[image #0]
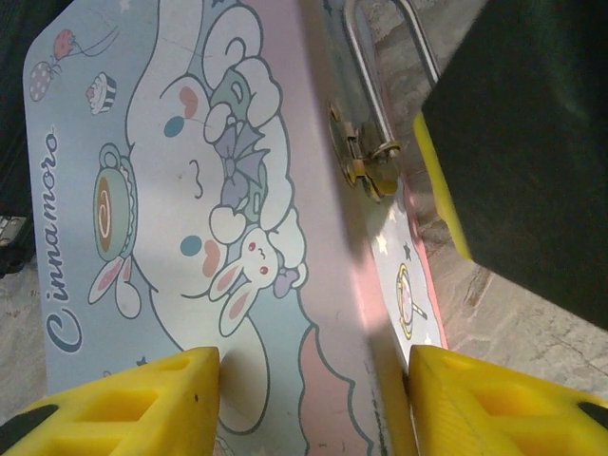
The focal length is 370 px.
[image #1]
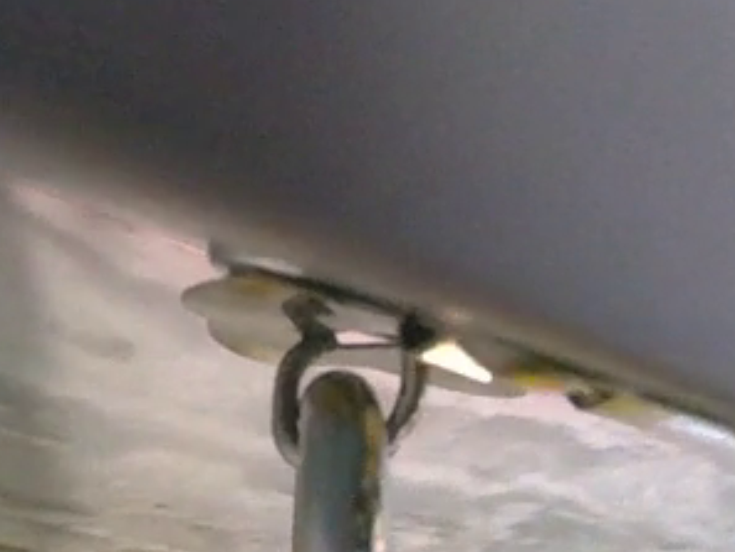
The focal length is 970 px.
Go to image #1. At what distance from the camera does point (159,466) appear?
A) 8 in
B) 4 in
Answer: B)
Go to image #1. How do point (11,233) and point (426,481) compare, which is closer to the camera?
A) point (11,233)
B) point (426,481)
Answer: A)
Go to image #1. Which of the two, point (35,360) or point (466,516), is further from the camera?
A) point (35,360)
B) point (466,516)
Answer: B)
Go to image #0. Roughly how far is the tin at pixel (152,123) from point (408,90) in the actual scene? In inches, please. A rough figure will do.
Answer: 4 in
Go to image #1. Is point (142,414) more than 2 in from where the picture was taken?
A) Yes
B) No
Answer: A)
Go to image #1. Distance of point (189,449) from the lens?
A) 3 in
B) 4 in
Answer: B)
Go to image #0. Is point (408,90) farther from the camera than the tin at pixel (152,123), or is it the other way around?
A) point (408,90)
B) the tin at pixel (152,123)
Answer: A)
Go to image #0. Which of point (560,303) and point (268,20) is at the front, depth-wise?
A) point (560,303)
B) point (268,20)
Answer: A)
